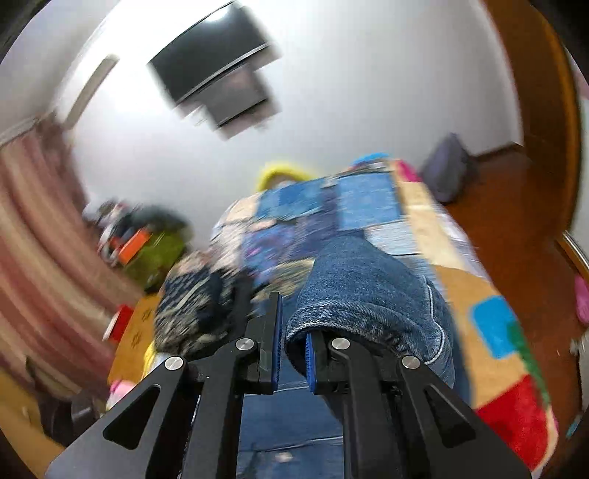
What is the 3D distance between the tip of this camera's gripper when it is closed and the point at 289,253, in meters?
0.46

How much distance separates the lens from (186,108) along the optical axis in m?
1.23

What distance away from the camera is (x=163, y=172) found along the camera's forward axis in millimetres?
1525

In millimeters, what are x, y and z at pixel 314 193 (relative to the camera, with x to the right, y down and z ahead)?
(93, -173, 766)

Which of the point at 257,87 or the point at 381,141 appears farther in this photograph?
the point at 381,141

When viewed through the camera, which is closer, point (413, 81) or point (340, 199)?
point (340, 199)

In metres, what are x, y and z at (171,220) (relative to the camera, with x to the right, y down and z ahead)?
(-0.927, -0.191, 1.647)

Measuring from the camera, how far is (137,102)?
1.17 meters

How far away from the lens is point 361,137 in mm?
1318

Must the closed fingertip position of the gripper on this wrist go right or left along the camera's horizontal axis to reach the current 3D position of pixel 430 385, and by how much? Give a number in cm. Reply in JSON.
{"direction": "right", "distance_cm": 4.1}

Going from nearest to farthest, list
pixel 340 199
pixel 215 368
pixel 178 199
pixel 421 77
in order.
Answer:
pixel 215 368 < pixel 340 199 < pixel 421 77 < pixel 178 199

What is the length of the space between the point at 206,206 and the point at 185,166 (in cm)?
36.5

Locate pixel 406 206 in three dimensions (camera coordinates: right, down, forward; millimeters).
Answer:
(374, -118, 633)

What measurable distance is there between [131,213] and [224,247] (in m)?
1.19

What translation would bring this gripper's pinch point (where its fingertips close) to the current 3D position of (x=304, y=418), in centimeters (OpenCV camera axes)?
(1.5, 11.5, 2.6)

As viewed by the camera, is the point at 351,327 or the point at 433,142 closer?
the point at 351,327

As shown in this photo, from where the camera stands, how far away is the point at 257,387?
0.203 feet

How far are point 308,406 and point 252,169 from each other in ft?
4.99

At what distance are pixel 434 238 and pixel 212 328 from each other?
590 millimetres

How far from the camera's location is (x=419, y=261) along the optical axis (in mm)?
396

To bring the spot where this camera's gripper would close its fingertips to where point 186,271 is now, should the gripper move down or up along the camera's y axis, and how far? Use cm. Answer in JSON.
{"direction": "down", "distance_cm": 4.5}

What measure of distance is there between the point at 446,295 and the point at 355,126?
1300 millimetres

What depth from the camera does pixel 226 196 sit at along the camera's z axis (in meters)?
1.64

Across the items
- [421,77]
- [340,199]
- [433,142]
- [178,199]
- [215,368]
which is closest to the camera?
[215,368]

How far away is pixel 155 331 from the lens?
49.3 centimetres

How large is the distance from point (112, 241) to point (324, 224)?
65.28 inches

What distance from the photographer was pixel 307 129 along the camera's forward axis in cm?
131.7
